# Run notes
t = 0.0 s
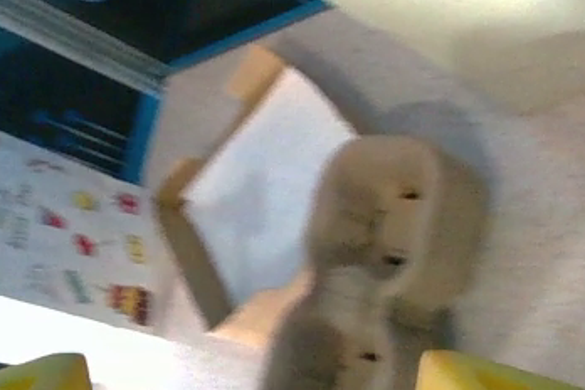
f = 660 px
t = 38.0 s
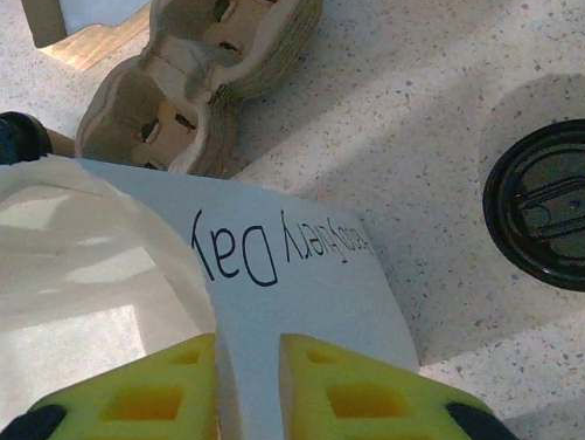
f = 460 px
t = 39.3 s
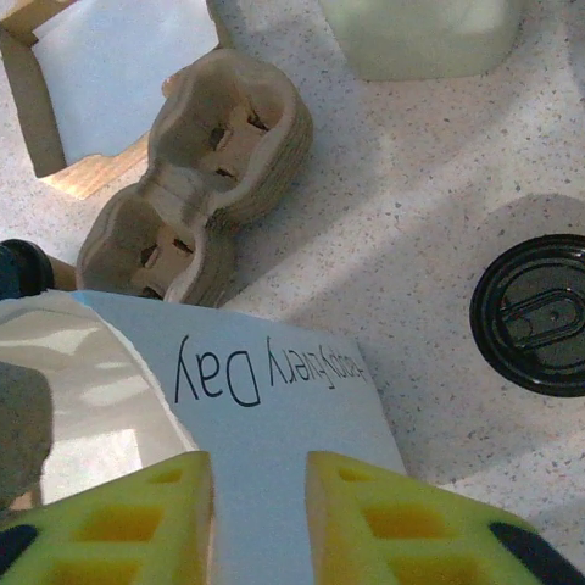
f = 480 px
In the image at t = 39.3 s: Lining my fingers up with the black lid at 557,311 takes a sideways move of eighteen centimetres to the right.
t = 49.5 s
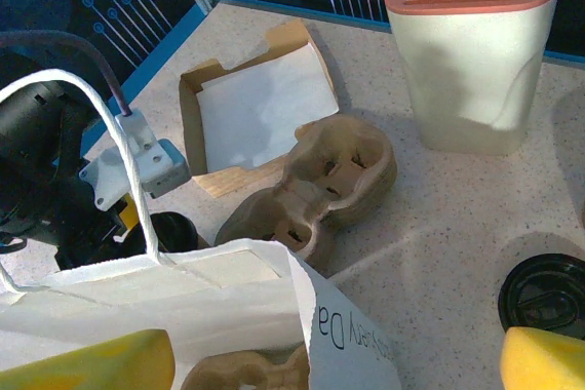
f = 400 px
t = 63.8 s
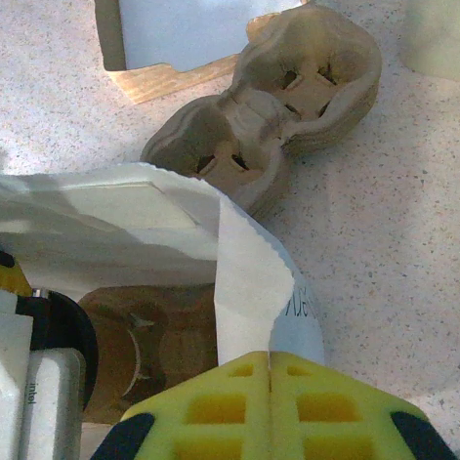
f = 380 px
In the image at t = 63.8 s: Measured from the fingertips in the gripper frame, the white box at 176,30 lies ten centimetres to the left, eight centimetres up and forty-two centimetres forward.
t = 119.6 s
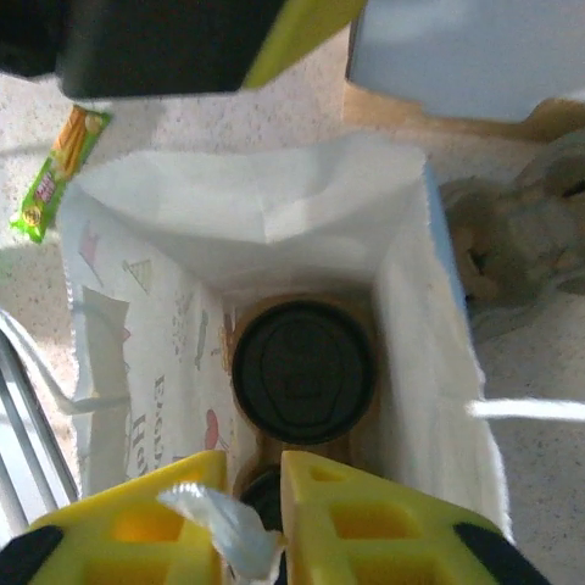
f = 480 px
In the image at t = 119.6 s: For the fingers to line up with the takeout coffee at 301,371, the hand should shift three centimetres to the right.
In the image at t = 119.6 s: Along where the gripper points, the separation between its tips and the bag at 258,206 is ten centimetres.
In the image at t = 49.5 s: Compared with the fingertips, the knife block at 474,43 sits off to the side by eleven centimetres to the right.
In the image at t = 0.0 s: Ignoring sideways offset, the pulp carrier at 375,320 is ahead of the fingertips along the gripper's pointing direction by twenty-three centimetres.
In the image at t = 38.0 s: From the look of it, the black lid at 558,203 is twenty-five centimetres from the camera.
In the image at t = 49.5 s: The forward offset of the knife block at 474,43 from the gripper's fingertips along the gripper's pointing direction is twenty-seven centimetres.
